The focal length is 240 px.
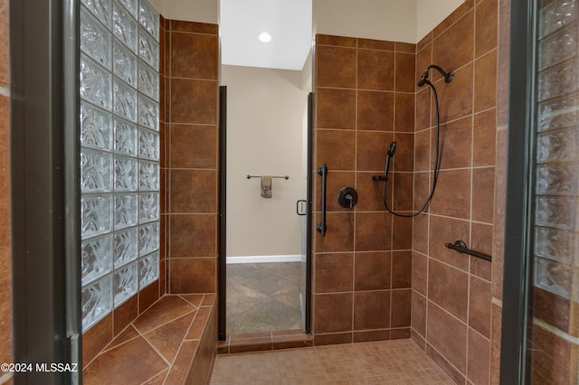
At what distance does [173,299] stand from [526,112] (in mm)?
1636

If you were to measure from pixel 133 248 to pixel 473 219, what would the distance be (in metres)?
1.71

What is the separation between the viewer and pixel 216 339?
4.81ft

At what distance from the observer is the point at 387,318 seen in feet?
5.30

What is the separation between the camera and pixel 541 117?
0.37 m

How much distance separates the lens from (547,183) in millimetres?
369

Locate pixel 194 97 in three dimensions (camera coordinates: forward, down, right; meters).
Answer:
(1.42, -0.57, -0.57)

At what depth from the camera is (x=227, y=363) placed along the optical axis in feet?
4.60

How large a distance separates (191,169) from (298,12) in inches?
68.7

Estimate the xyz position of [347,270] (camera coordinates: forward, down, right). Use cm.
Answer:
(157, 52, 39)

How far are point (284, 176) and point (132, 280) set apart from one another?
224 cm

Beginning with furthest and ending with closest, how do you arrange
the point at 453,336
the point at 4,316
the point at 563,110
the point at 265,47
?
the point at 265,47
the point at 453,336
the point at 563,110
the point at 4,316

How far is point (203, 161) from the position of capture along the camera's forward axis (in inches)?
56.4

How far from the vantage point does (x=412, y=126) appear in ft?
5.29

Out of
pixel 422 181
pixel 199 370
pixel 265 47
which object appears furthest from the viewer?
pixel 265 47

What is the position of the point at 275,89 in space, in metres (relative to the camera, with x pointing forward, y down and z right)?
(3.15, -1.37, -0.19)

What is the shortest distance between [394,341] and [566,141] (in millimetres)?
1682

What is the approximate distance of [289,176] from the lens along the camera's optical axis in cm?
321

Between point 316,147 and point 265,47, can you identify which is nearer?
point 316,147

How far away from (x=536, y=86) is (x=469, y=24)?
1222mm

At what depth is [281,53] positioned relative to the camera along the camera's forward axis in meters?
2.79

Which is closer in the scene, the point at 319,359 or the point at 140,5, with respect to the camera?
the point at 140,5

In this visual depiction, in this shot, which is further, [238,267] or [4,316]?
[238,267]
